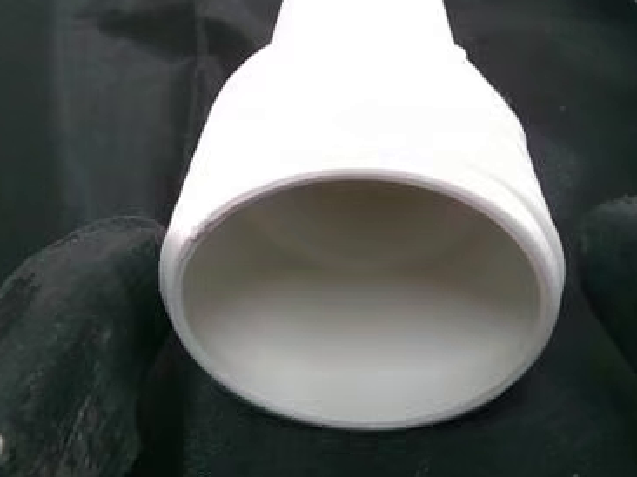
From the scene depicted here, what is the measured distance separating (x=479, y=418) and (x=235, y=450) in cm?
3.5

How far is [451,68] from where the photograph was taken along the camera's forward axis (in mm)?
92

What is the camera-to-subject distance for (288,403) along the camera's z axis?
9.7 centimetres

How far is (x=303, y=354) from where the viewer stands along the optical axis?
10.0 cm

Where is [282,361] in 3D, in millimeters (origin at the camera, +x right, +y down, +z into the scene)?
(-5, 17, 99)

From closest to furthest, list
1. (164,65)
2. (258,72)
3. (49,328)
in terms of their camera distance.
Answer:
1. (49,328)
2. (258,72)
3. (164,65)

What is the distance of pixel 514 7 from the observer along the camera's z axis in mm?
214

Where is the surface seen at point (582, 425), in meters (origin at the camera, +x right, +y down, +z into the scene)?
(0.038, 0.026, 0.103)

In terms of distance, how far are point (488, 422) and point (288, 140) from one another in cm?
5.3

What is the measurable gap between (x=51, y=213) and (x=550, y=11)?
0.157 metres

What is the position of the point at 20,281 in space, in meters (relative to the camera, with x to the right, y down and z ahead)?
(-0.031, 0.004, 0.073)

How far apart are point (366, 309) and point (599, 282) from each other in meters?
0.032

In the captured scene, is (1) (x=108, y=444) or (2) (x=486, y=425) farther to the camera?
(2) (x=486, y=425)

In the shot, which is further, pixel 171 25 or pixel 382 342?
pixel 171 25

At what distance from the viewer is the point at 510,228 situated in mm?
79

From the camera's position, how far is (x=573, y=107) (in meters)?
0.167

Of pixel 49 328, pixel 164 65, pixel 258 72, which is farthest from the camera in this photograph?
pixel 164 65

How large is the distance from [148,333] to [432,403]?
0.039m

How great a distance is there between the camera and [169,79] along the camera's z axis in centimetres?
18.8

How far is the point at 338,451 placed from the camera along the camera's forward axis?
100mm

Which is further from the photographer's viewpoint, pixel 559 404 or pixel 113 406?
pixel 559 404

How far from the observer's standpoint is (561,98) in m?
0.170
